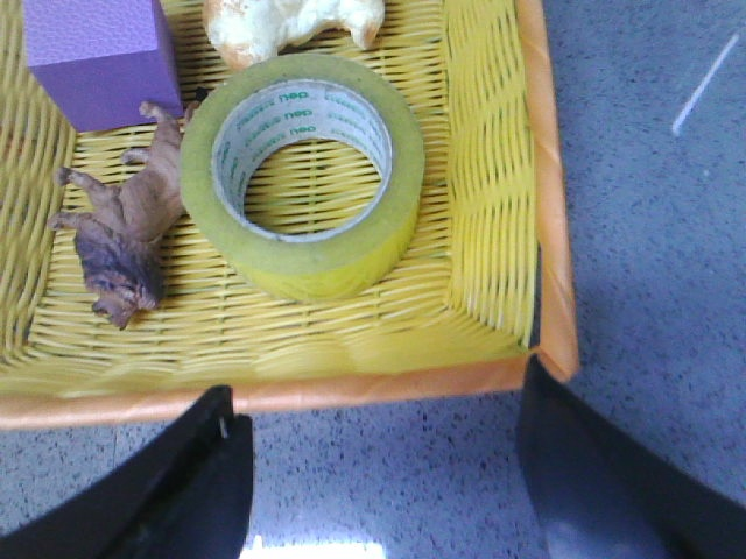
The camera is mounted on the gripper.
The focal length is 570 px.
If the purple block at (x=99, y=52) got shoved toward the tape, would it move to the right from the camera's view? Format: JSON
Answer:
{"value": "yes"}
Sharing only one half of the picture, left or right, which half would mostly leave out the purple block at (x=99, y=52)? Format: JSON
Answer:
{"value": "right"}
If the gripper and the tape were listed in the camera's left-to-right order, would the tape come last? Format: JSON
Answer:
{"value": "no"}
